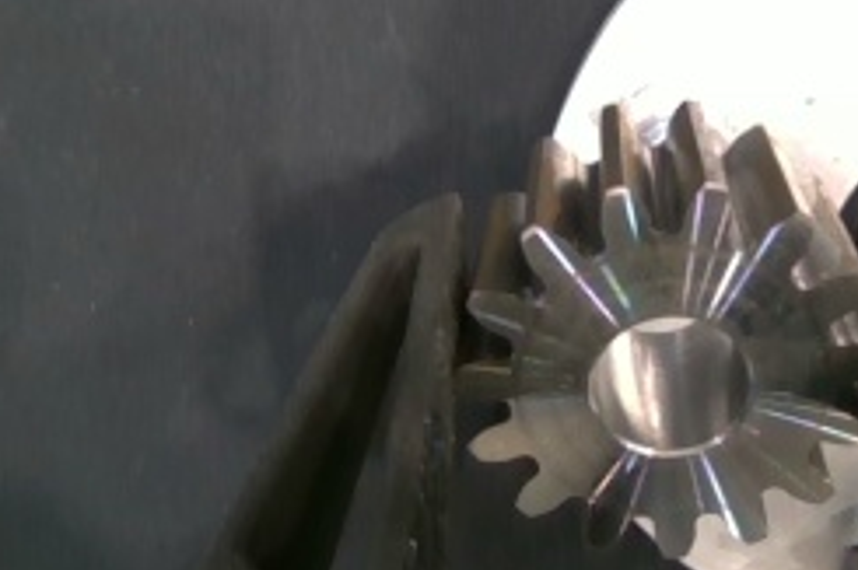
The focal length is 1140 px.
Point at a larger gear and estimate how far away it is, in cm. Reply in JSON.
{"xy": [670, 375], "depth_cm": 10.8}
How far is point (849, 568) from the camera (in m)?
0.18
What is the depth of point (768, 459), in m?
0.11
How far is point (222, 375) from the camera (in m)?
0.19
